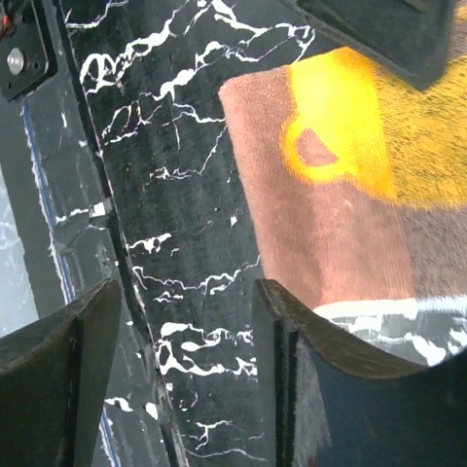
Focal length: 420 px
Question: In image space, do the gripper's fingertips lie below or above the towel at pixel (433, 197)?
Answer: Below

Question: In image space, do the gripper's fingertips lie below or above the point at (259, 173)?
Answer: Below

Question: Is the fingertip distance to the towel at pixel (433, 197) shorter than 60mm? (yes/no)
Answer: No

